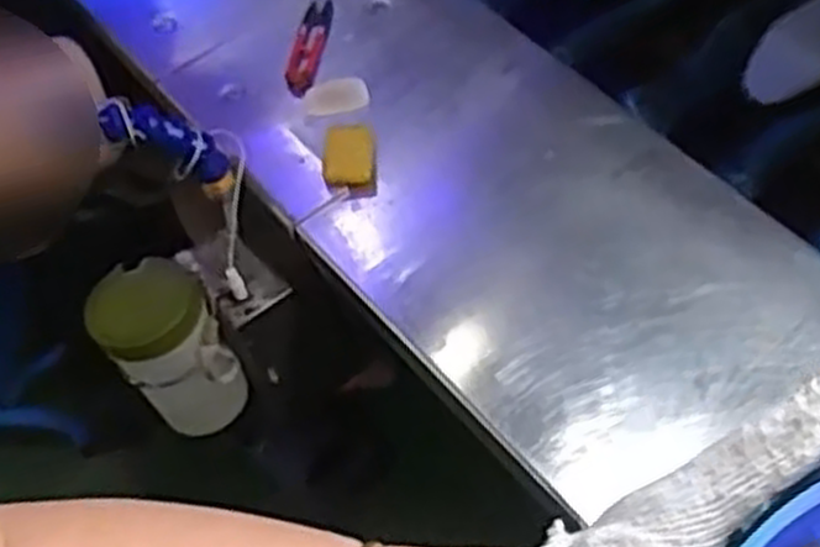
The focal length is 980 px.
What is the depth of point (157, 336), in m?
0.690
